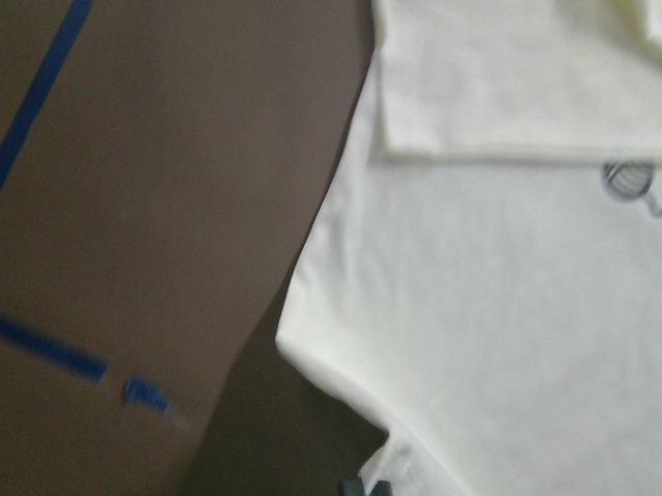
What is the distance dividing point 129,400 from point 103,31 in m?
0.21

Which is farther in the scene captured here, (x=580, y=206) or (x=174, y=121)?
(x=580, y=206)

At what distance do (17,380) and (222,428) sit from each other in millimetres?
113

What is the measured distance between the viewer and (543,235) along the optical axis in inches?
11.74

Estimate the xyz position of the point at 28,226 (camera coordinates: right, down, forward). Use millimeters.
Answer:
(-167, -13, 264)

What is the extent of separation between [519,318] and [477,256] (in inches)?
1.82

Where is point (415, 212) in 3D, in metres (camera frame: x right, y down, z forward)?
(0.050, -0.023, 0.288)

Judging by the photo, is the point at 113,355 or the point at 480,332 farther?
the point at 480,332

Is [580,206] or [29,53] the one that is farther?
[580,206]

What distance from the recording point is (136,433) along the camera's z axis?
0.864ft

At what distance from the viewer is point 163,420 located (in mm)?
265

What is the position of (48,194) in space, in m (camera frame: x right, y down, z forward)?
(-0.157, -0.031, 0.266)

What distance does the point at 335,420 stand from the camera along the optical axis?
0.27 metres

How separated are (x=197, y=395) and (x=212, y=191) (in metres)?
0.12

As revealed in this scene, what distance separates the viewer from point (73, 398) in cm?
26.1

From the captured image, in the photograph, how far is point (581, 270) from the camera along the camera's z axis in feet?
0.98

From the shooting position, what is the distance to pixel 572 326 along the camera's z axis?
0.30 metres

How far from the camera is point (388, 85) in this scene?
0.29m

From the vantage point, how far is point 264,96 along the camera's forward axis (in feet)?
0.93

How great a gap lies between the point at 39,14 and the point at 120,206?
0.388 ft

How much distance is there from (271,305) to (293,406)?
58mm
